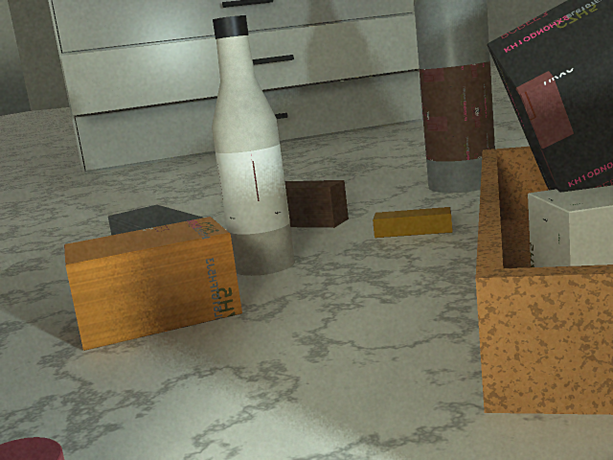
Input: What's the z-distance of the bottle at (249, 159) from the camera? Give it in millimeters.
Output: About 631 mm.
Input: Determine whether the box at (151, 281) or the block at (316, 203) is closer to the camera.
Output: The box.
Input: Depth to point (537, 114), please. Give it in millimeters.
Output: About 446 mm.
